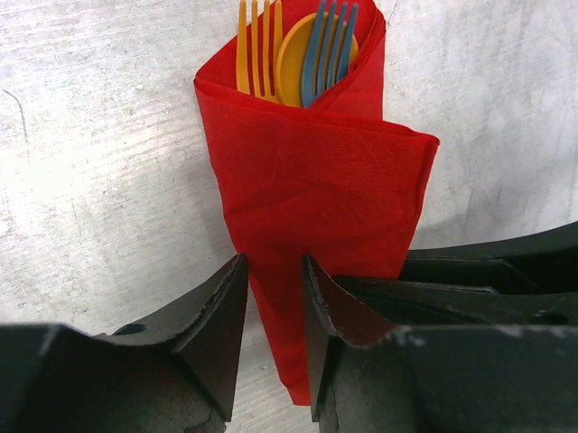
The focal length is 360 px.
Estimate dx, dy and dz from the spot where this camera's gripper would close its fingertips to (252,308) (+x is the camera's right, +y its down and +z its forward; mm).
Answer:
(-12, 26, 26)

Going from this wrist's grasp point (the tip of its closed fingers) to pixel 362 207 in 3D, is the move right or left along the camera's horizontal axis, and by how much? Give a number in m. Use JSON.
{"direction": "right", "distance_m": 0.033}

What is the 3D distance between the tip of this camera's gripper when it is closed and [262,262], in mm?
7

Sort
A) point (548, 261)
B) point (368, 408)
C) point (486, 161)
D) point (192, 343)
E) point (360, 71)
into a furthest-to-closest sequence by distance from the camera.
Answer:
1. point (486, 161)
2. point (360, 71)
3. point (548, 261)
4. point (192, 343)
5. point (368, 408)

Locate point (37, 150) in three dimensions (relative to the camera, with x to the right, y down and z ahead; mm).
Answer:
(-100, -28, 140)

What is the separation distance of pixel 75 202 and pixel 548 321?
0.17 m

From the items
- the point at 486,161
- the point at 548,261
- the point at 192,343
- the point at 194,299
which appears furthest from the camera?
the point at 486,161

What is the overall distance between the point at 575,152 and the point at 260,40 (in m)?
0.21

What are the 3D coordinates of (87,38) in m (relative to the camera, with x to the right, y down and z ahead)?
(-0.080, -0.073, 0.140)

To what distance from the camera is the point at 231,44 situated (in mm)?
154

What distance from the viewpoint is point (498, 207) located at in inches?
8.33

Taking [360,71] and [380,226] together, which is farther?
[360,71]

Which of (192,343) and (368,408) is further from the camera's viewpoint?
(192,343)

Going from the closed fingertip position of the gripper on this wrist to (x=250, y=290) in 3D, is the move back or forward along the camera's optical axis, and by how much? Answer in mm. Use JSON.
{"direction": "forward", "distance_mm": 24}

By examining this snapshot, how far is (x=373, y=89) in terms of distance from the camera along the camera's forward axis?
0.17m

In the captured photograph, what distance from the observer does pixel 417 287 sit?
12.6 centimetres

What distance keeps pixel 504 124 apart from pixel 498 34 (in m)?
0.05

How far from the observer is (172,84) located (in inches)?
5.95

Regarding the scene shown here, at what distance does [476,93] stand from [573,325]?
14.8 centimetres

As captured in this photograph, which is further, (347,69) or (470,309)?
(347,69)

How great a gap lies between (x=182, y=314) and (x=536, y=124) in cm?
23.1

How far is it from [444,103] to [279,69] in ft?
0.32

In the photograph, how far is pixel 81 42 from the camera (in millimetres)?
139

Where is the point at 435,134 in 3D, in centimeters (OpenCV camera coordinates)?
(8.1, -4.7, 19.2)

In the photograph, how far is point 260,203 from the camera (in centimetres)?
14.3

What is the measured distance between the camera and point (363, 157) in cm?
12.5

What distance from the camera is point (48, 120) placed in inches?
5.50
